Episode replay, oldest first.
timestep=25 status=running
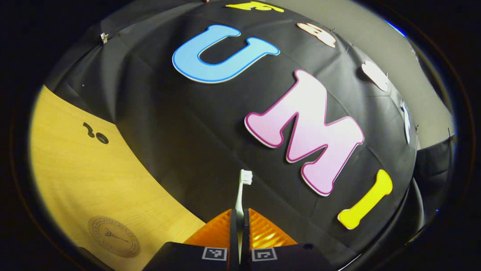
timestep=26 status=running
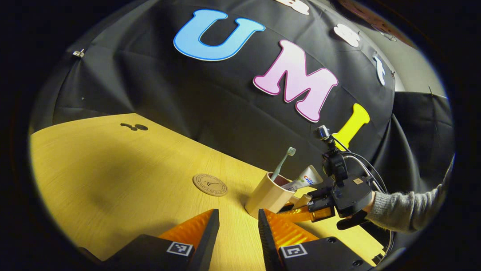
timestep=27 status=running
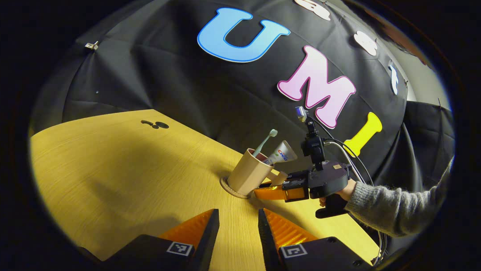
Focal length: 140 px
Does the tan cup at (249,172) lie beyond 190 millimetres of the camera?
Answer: yes
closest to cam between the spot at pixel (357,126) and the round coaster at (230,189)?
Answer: round coaster at (230,189)
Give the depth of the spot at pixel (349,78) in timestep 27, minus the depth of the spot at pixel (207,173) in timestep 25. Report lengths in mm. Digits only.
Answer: 123
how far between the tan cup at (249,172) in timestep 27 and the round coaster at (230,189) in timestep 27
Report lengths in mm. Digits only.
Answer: 67
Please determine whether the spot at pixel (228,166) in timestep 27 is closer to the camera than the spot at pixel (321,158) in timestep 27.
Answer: no
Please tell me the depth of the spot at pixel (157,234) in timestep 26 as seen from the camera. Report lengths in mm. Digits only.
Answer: 114
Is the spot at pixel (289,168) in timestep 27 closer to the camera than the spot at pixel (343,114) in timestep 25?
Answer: no
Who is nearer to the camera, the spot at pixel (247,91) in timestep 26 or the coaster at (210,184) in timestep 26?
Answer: coaster at (210,184) in timestep 26
